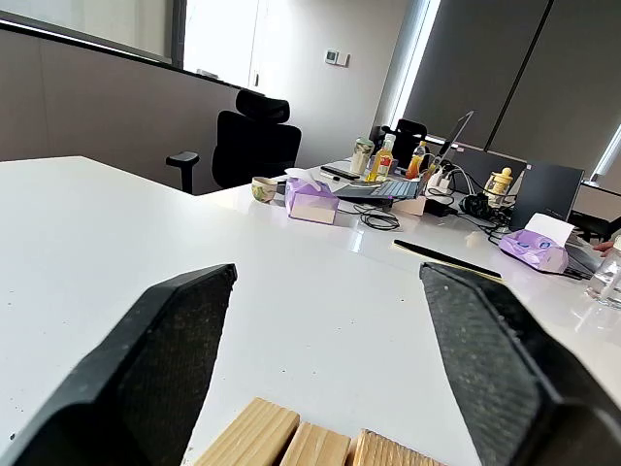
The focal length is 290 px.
Prompt: Which is farther out, the small purple tissue box near column 312, row 198 or the surface at column 307, row 250?
Response: The small purple tissue box near column 312, row 198

Prompt: Taking depth into account, what's the distance between the surface at column 228, row 408 and the surface at column 307, row 250?
Response: Approximately 29.1 centimetres

Prompt: farther from camera: the surface at column 504, row 241 than the surface at column 499, row 212? Return a boolean.
Response: False

Prompt: What is the distance between the camera and the surface at column 228, row 408?
Response: Approximately 21.0 centimetres

Prompt: Give me the direct distance from the surface at column 499, row 212 to the small purple tissue box near column 312, row 198.
Response: Approximately 79.8 centimetres

Prompt: How far does the surface at column 265, row 295 lie from the point of view of this shot?
Response: Approximately 33.9 centimetres

Prompt: Find the distance between the surface at column 375, row 301 and the camera.
Response: Approximately 38.6 centimetres

